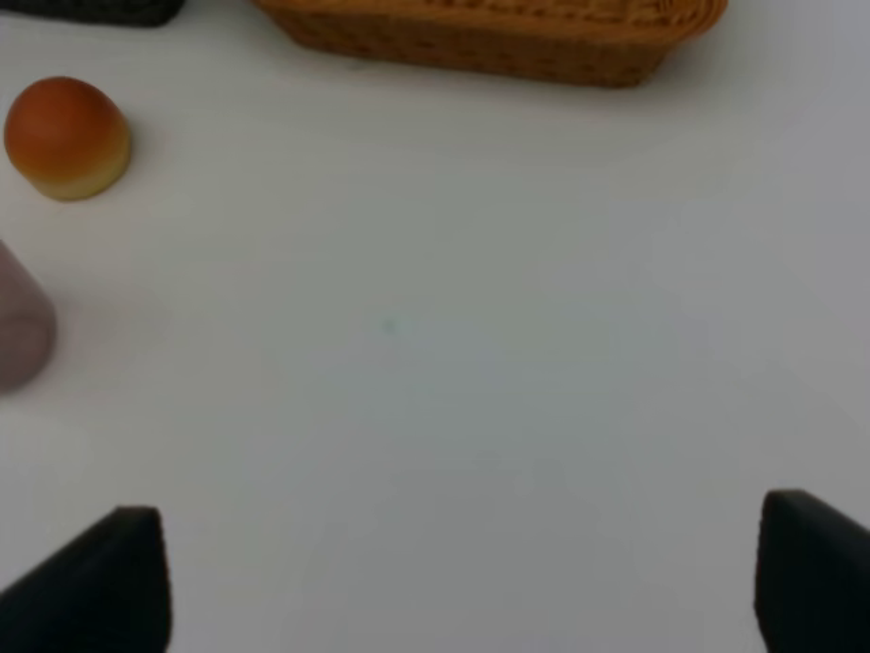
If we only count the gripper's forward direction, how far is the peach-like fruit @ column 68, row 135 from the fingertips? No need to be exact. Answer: 36 centimetres.
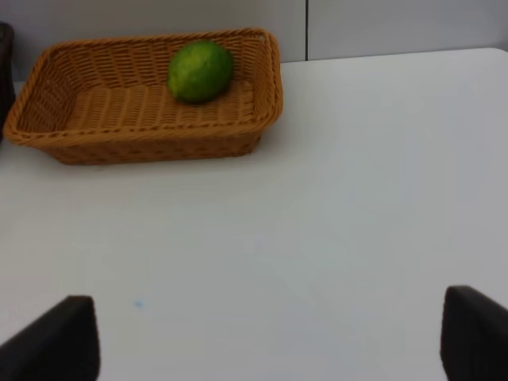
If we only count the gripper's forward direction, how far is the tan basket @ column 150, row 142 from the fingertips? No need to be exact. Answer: 39 centimetres.
